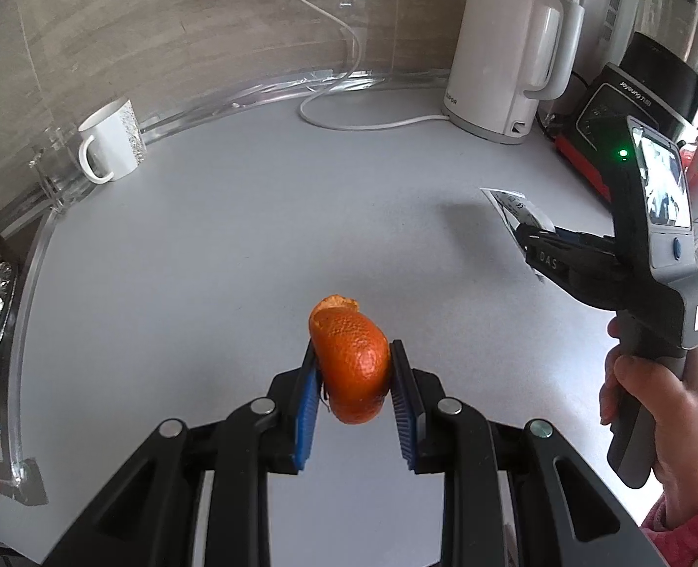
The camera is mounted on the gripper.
Which has the larger distance to the camera, pixel column 333, row 44 or pixel column 154, row 402? Reply in plain English. Pixel column 333, row 44, I'd say.
Which has the larger distance to the camera, pixel column 214, row 230 or pixel column 545, row 229? Reply in plain English. Pixel column 214, row 230, I'd say.
Which has the larger distance to the camera, pixel column 297, row 359 or pixel column 120, row 185? Reply in plain English. Pixel column 120, row 185, I'd say.
